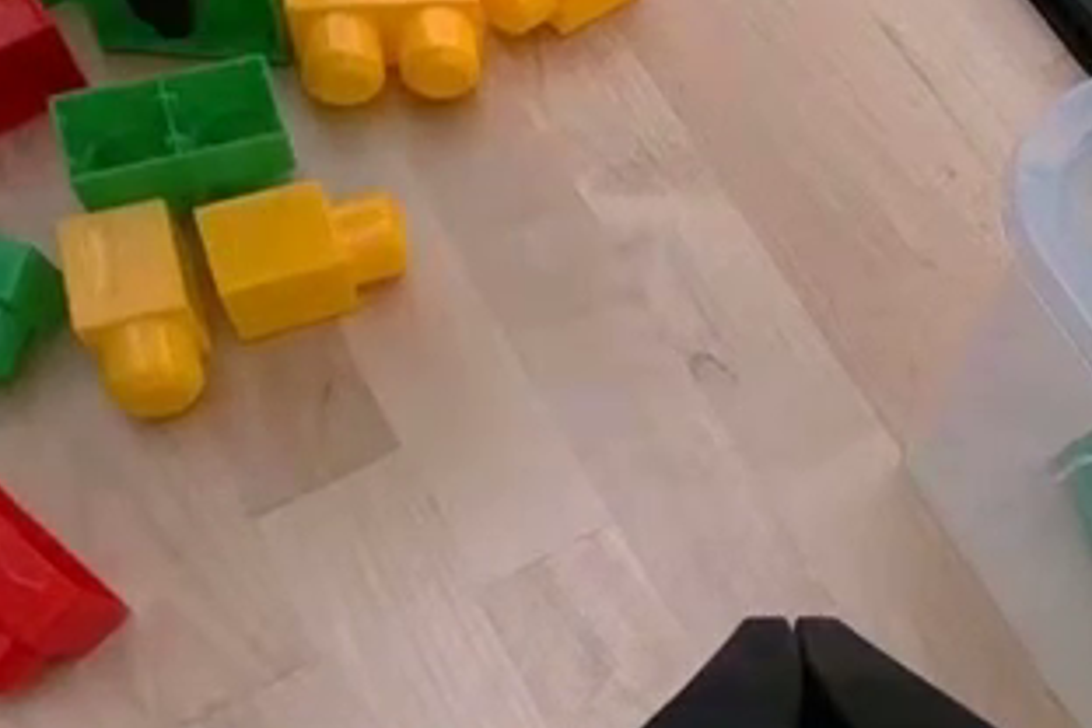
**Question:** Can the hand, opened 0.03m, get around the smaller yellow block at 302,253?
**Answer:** no

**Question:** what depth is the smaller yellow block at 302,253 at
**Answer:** 33.3cm

